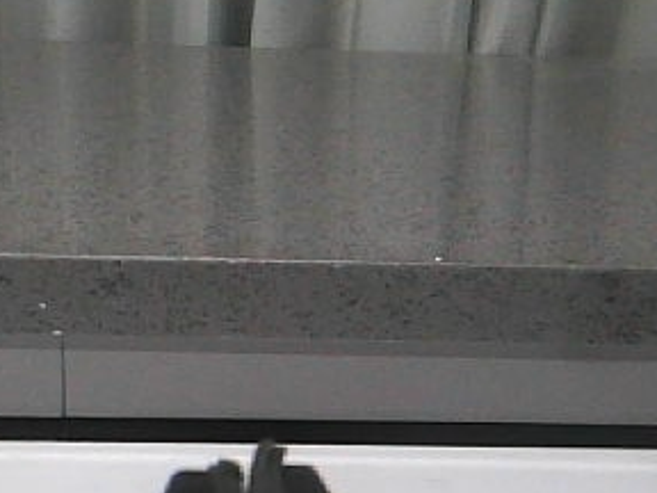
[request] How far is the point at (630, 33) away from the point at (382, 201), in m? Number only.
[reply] 0.655
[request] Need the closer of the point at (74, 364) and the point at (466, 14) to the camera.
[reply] point at (74, 364)
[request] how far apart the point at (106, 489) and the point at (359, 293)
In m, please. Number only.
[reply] 0.147
